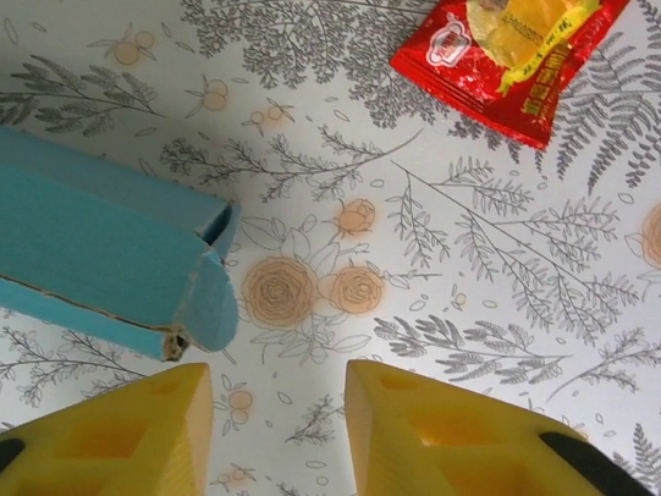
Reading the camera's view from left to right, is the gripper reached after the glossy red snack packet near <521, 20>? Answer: no
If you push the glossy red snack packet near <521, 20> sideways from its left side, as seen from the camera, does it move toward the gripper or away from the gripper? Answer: away from the gripper
